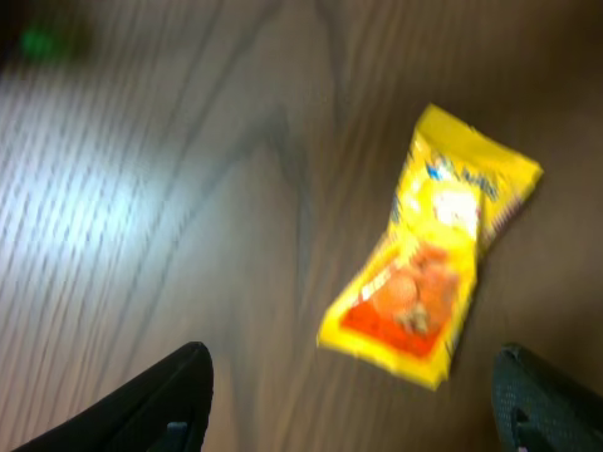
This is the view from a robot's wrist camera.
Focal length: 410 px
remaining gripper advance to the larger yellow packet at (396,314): 83 mm
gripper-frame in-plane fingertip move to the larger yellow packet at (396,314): right: 23 mm and down: 46 mm
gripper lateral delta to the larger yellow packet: right: 23 mm
